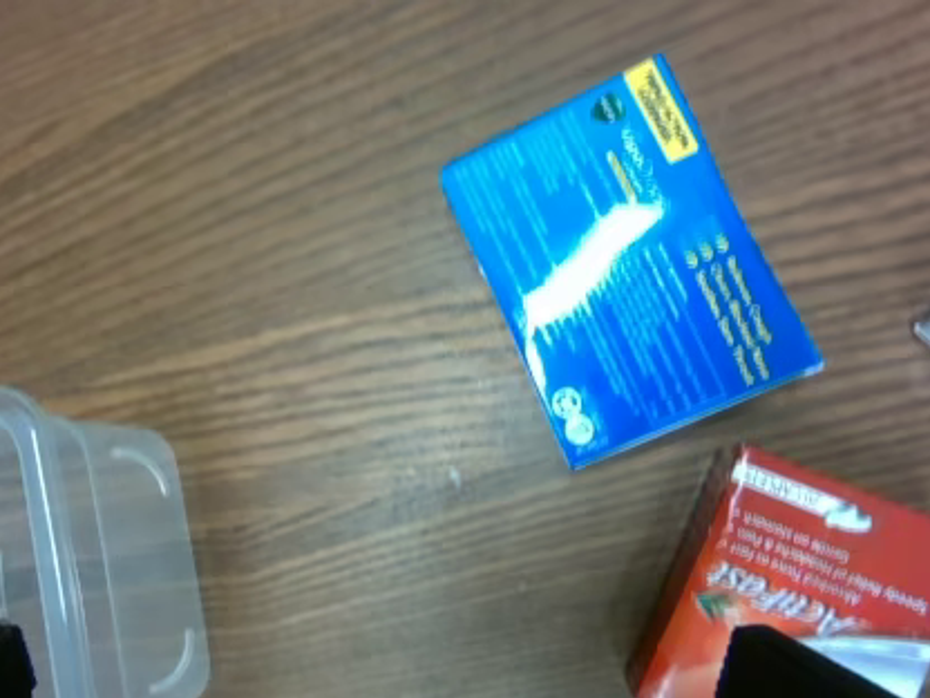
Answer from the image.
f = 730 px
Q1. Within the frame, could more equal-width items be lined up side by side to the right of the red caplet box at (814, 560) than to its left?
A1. no

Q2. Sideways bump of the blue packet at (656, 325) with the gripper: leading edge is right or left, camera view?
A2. right

